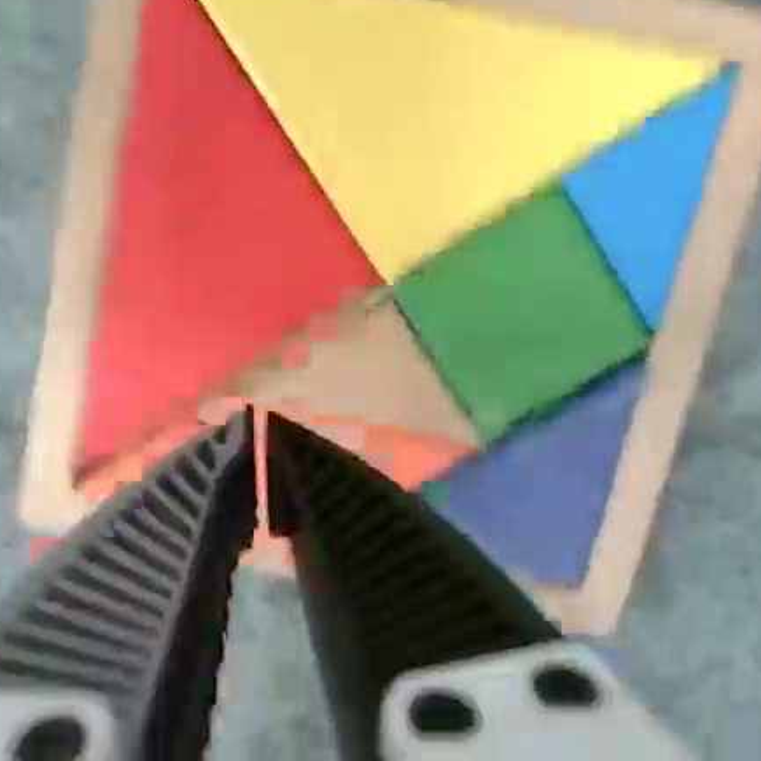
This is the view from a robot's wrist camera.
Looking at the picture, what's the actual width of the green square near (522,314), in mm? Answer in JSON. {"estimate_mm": 35}
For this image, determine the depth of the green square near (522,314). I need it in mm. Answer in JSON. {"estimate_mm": 145}
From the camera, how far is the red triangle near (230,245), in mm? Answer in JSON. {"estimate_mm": 147}
